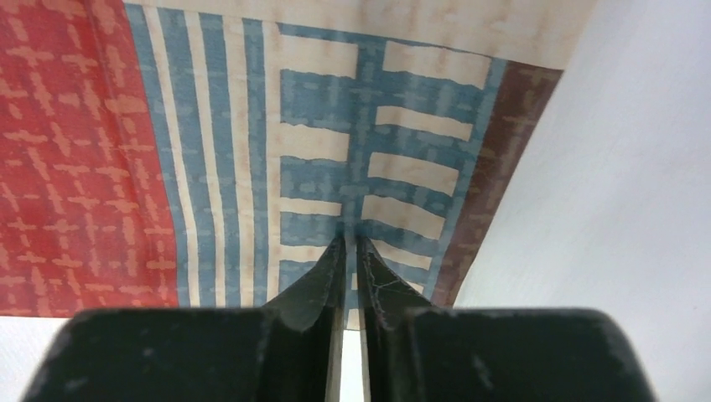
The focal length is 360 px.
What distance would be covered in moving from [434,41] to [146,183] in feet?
0.360

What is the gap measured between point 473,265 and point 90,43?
6.36 inches

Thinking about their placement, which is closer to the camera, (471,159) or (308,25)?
(308,25)

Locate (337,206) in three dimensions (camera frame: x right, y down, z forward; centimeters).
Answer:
(-0.6, 0.2, 14.0)

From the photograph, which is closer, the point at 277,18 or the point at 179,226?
the point at 277,18

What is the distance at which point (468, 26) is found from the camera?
105mm

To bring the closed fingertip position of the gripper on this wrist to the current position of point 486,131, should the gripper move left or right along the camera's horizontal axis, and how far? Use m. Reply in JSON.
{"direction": "right", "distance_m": 0.046}

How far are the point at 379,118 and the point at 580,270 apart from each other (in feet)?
0.415

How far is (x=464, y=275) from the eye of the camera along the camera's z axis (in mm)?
159

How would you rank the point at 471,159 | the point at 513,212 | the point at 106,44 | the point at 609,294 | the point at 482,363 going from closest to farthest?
the point at 482,363, the point at 106,44, the point at 471,159, the point at 513,212, the point at 609,294

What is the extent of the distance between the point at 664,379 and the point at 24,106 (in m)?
0.158

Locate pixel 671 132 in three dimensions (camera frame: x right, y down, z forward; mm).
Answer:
(118, -26, 134)

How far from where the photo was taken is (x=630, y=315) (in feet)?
0.631

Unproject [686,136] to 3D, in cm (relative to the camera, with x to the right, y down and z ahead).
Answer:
(12.5, -2.5, 13.5)

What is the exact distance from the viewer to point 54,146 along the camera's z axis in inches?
4.70

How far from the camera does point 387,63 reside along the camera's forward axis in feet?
0.368

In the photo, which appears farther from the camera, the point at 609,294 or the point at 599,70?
the point at 609,294

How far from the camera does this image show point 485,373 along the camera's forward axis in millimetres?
31

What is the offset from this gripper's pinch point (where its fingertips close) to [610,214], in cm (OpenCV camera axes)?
(11.1, -1.1, 0.4)

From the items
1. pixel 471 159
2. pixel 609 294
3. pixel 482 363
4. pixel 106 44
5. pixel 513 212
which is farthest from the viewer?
pixel 609 294

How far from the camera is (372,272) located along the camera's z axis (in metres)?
0.104

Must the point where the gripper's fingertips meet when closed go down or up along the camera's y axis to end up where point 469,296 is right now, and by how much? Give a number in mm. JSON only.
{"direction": "down", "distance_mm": 29}

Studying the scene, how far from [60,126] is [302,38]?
8.3 cm

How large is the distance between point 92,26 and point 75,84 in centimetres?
1.9

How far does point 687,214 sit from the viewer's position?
0.513 ft

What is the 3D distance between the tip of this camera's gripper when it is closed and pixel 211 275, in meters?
0.061

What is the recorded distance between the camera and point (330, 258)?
0.117 metres
